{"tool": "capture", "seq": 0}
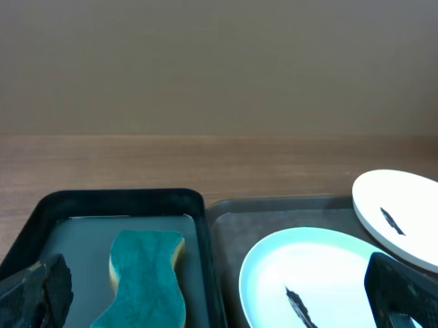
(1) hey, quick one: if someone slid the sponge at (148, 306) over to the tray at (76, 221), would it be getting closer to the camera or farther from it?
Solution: farther
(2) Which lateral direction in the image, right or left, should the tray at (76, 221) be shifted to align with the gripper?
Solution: right
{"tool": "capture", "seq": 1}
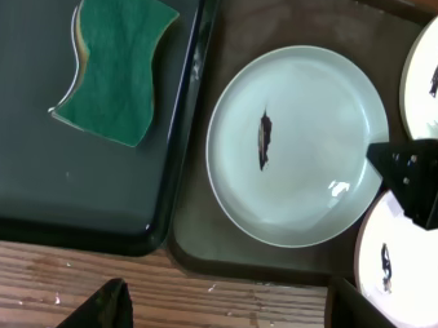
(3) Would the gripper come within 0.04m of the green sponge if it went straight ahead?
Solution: nope
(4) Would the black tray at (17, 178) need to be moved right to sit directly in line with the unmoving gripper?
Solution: yep
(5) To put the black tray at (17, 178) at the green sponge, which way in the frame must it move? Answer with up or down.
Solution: up
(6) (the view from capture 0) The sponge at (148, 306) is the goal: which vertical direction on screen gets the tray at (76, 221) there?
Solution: down
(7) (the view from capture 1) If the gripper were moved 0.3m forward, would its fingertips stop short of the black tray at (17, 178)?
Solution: nope
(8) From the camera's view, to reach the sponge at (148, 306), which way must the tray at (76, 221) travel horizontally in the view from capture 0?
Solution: right
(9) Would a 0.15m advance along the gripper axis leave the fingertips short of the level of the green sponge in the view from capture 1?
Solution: yep
